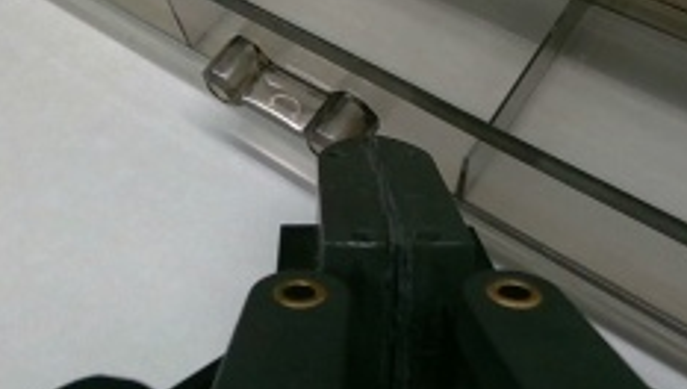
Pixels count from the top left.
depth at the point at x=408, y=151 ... 0.108 meters
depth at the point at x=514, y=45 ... 0.144 meters
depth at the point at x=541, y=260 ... 0.121 meters
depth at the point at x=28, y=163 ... 0.137 meters
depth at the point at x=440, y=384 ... 0.078 meters
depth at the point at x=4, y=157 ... 0.139 meters
